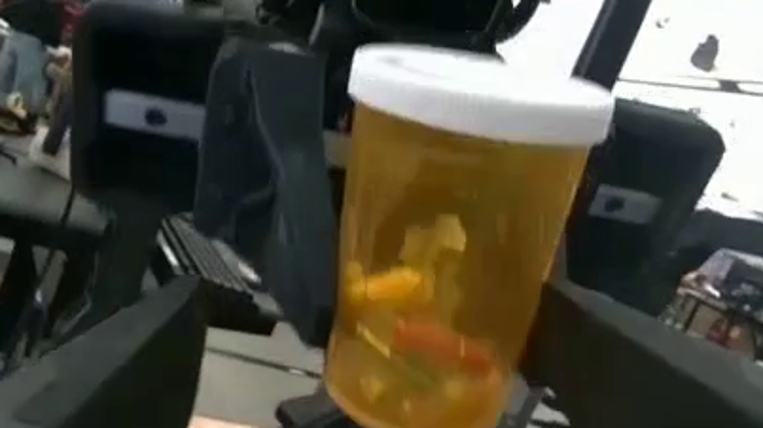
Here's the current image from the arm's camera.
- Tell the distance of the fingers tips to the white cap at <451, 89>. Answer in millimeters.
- 43 millimeters
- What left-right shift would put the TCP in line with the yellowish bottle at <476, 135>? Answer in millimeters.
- Right by 12 millimeters
